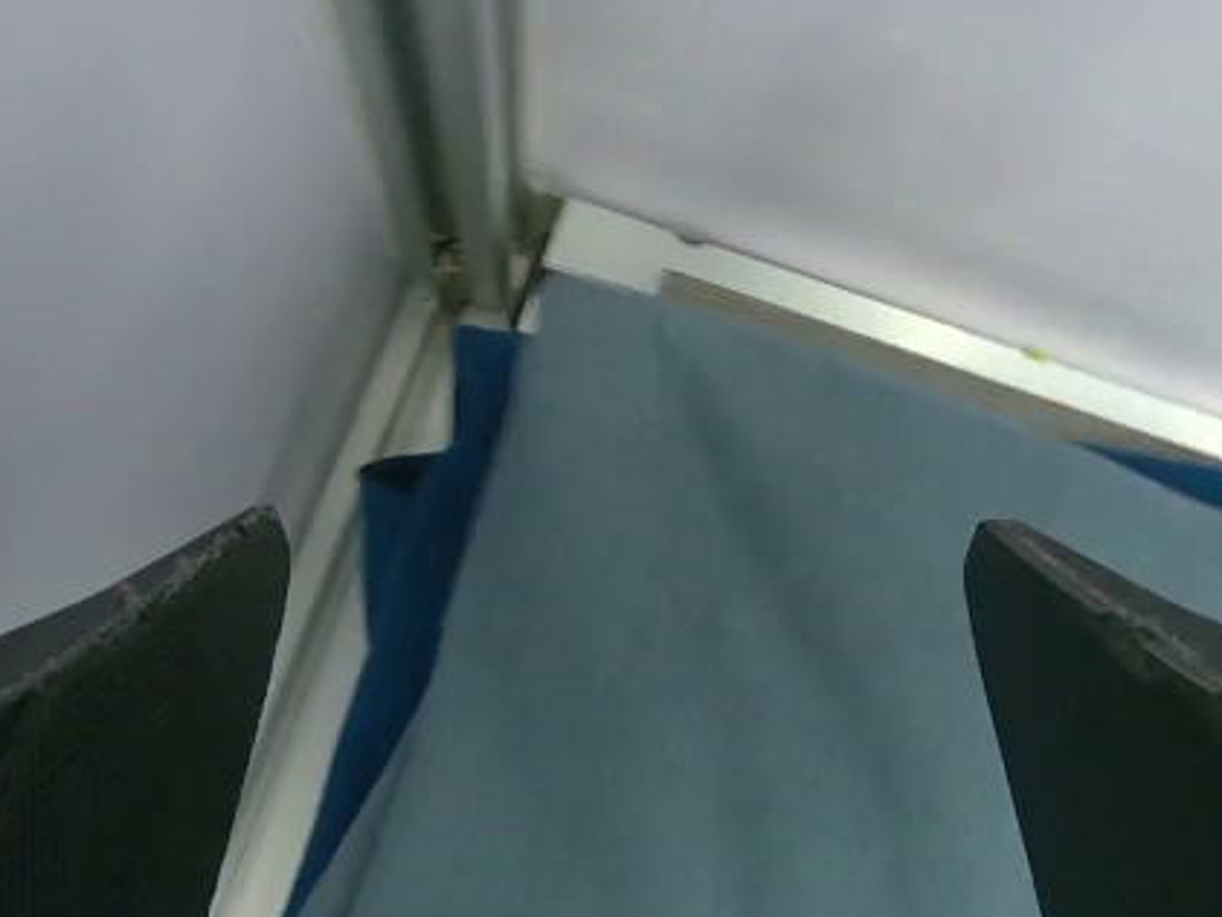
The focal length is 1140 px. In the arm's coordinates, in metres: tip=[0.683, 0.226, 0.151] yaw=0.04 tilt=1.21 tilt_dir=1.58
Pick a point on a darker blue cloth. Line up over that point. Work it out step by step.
Darker blue cloth: pixel (407, 570)
Where the gripper would land: (609, 626)
Gap right in the picture ≈ -0.041 m
Gap up in the picture ≈ 0.012 m
Picture right, in the arm's axes = (cos(yaw), sin(yaw)) = (cos(0.04), sin(0.04)) = (0.999, 0.040)
Picture up, in the arm's axes = (-sin(yaw), cos(yaw)) = (-0.040, 0.999)
Move = gap right * picture right + gap up * picture up = -0.041 * (0.999, 0.040) + 0.012 * (-0.040, 0.999) = (-0.041, 0.010) m
Goal = tip + move = (0.683, 0.226) + (-0.041, 0.010) = (0.642, 0.236) m
Distance to move = sqrt((-0.041)^2 + 0.010^2) = 0.042 m
Lined up already (within 0.02 m)? 0.042 >= 0.02, so no
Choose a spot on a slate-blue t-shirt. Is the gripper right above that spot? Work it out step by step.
Slate-blue t-shirt: pixel (721, 712)
Where the gripper would land: (609, 626)
Gap right in the picture ≈ 0.022 m
Gap up in the picture ≈ -0.017 m
Picture right, in the arm's axes = (cos(yaw), sin(yaw)) = (cos(0.04), sin(0.04)) = (0.999, 0.040)
Picture up, in the arm's axes = (-sin(yaw), cos(yaw)) = (-0.040, 0.999)
Move = gap right * picture right + gap up * picture up = 0.022 * (0.999, 0.040) + (-0.017) * (-0.040, 0.999) = (0.023, -0.016) m
Goal = tip + move = (0.683, 0.226) + (0.023, -0.016) = (0.706, 0.210) m
Distance to move = sqrt(0.023^2 + (-0.016)^2) = 0.028 m
Lined up (within 0.02 m)? 0.028 >= 0.02, so no
